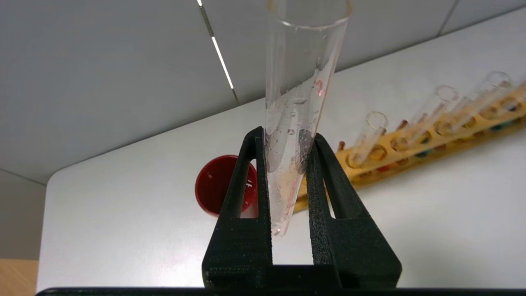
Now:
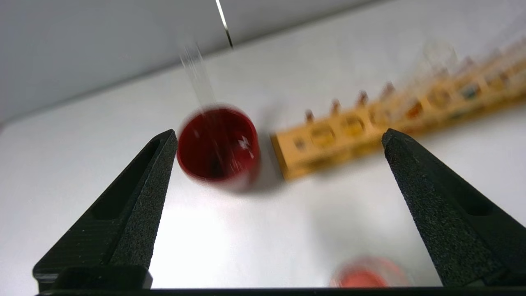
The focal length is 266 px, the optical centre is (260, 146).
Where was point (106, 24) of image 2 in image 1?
[140, 92]
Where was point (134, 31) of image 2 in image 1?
[161, 96]
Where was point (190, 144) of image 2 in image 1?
[205, 184]
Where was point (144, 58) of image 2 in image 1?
[167, 115]
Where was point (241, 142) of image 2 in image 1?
[246, 181]
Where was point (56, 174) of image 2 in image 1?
[92, 213]
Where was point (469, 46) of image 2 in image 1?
[431, 96]
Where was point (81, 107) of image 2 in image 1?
[114, 155]
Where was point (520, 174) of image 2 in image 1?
[482, 201]
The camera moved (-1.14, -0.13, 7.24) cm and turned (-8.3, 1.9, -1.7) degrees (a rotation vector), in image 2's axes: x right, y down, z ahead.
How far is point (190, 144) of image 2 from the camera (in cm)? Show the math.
Same point in image 1: (205, 184)
Lens distortion: small
Without the rotation = (205, 184) rotated by (8.3, -1.9, 1.7) degrees = (196, 144)
Parallax in x = 196 - 190 = 6 px, too small to triangulate
Depth by eye ≈ 27.9 cm
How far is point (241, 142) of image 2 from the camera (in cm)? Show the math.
Same point in image 1: (246, 181)
Lens distortion: small
Without the rotation = (246, 181) rotated by (8.3, -1.9, 1.7) degrees = (237, 142)
Parallax in x = 237 - 241 = -4 px, too small to triangulate
Depth by eye ≈ 33.2 cm
